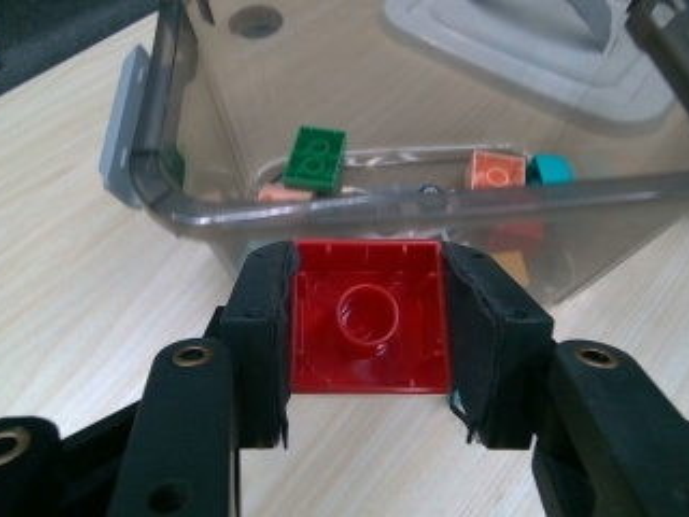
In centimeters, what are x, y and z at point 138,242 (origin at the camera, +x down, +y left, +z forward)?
(-1.0, 13.3, 29.7)

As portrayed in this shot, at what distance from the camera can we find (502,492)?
8.86 inches

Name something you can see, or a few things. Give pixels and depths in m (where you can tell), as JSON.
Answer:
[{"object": "orange brick", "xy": [496, 171], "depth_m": 0.292}, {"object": "red brick", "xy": [371, 317]}, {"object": "clear bin", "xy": [192, 216]}, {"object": "green brick", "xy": [317, 158], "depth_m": 0.297}]

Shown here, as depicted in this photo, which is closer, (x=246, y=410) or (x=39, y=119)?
(x=246, y=410)

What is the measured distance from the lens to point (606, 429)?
5.6 cm

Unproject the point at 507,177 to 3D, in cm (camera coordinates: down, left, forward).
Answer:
(-4.9, -9.9, 29.0)

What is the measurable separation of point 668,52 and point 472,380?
0.219 m

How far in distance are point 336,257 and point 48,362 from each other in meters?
0.223

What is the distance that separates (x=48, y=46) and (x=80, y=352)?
62.48 inches

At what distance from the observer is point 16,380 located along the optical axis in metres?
0.250

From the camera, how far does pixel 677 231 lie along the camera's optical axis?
302 millimetres

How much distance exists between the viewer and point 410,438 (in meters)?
0.237

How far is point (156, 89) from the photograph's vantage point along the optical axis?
0.597 feet

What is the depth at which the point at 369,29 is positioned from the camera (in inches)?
15.85

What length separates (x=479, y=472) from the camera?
229 mm

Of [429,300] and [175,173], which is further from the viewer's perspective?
[175,173]

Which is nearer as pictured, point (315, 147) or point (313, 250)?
point (313, 250)

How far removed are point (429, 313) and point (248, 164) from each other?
231 millimetres
